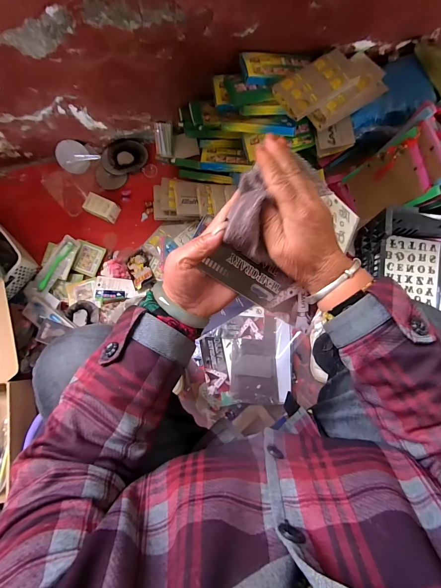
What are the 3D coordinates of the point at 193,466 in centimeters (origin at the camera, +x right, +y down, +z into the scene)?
(-2.6, 16.4, 28.0)

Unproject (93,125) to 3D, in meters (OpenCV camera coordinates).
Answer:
(-0.349, -0.462, 0.803)

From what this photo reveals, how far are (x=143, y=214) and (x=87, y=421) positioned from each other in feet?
2.267

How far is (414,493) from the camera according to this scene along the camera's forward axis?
22.9 cm

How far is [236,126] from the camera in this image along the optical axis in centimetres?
70.8

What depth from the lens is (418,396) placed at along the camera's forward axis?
26.7cm

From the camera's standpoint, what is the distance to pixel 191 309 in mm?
318

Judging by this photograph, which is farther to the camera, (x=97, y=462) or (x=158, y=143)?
(x=158, y=143)

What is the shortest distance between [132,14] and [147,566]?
2.661ft

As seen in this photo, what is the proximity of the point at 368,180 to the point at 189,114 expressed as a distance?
0.498 m

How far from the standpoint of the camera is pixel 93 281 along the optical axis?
2.730ft

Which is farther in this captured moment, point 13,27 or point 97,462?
point 13,27

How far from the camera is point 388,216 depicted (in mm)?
635

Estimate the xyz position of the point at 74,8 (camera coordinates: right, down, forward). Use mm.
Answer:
(-264, -517, 531)

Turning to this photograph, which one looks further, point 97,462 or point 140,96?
point 140,96

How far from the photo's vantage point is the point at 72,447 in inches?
10.59

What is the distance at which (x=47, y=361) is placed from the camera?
35.2 centimetres

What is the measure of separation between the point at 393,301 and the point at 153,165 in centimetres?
80.1

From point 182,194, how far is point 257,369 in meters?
0.492

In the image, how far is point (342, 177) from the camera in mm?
837

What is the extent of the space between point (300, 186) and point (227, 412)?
0.659 m

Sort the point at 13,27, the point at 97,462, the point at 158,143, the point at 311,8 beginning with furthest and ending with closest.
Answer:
1. the point at 158,143
2. the point at 311,8
3. the point at 13,27
4. the point at 97,462

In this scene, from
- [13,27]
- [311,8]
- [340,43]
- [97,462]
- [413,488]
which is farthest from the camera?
[340,43]
